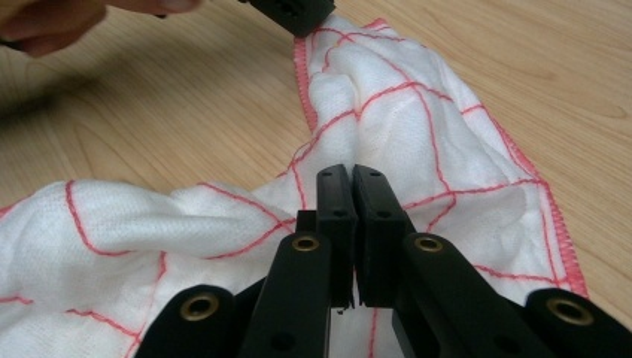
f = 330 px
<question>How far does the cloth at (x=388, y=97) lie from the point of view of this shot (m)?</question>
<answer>0.141</answer>
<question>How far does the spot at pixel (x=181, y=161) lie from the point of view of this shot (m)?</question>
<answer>0.162</answer>
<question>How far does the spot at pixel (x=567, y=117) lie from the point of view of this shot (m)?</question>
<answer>0.180</answer>
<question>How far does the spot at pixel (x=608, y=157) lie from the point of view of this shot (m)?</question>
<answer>0.166</answer>
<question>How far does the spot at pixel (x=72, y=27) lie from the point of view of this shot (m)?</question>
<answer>0.146</answer>
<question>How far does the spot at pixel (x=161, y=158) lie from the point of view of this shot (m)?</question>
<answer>0.163</answer>
